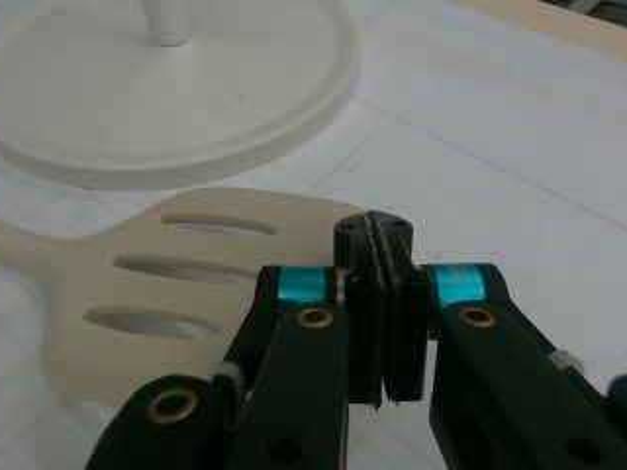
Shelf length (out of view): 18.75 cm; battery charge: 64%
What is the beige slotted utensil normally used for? Flipping or lifting food
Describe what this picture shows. A black robotic gripper with teal bands is closed over a white surface, next to a beige slotted spatula and a round white base with a post.
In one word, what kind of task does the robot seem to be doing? Manipulation
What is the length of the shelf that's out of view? The shelf is 18.75 cm long.
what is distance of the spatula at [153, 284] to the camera about 126 millimeters
